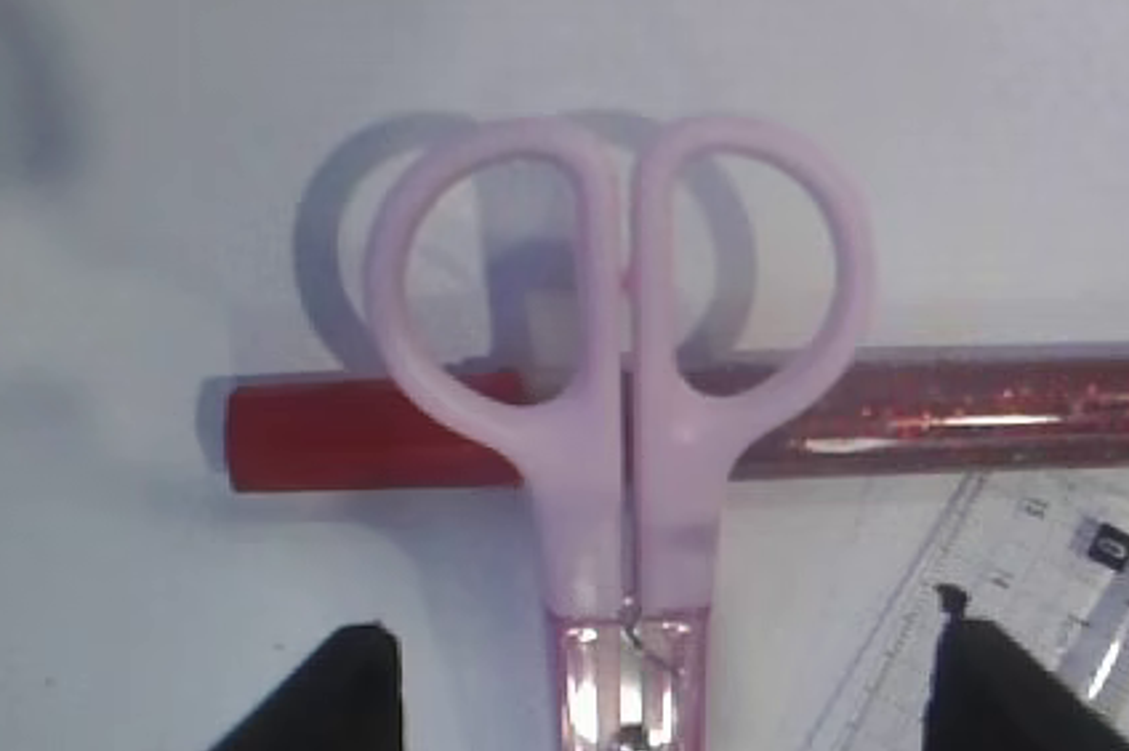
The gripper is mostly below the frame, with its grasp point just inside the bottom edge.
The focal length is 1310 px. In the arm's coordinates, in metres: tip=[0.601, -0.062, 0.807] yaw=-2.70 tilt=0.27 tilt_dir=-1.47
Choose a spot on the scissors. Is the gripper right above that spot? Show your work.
Scissors: at (627, 603)
Going straight down, the gripper lands at: (644, 631)
Error right in the image ≈ -0.002 m
Error up in the image ≈ 0.003 m
Image right, in the arm's axes = (cos(yaw), sin(yaw)) = (cos(-2.70), sin(-2.70)) = (-0.904, -0.427)
Image up, in the arm's axes = (-sin(yaw), cos(yaw)) = (0.427, -0.904)
Move = error right × image right + error up × image up = -0.002 × (-0.904, -0.427) + 0.003 × (0.427, -0.904) = (0.003, -0.002) m
New position = tip + move = (0.601, -0.062) + (0.003, -0.002) = (0.604, -0.064) m
Distance to move = √(0.003² + (-0.002)²) = 0.004 m
Lined up (within 0.02 m)? 0.004 < 0.02, so yes
